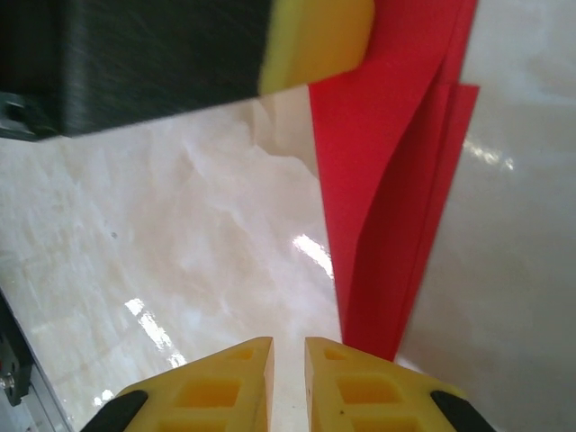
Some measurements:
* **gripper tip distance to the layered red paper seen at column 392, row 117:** 66 mm
